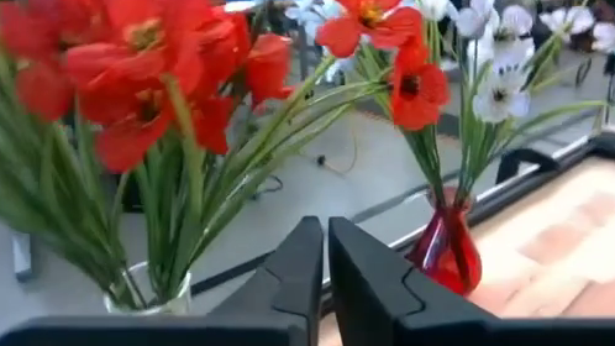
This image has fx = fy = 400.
The spot at column 513, row 171 has a depth from the camera of 0.629 m.
The distance between the lens and the spot at column 309, row 184 is 2.486 m.
Measured in 3D, the distance from the spot at column 485, row 291 to the spot at column 309, row 184 is 2.085 m.
The camera is separated from the spot at column 182, row 199 by 0.172 m.
For the spot at column 485, row 291 versus the spot at column 550, row 224, closer to the camera is the spot at column 485, row 291.
The photo places the spot at column 374, row 188 at a depth of 2.422 m.
The spot at column 539, row 248 appears at a camera distance of 0.464 m.
The spot at column 513, row 171 and the spot at column 539, row 248 sit about 0.194 m from each other.
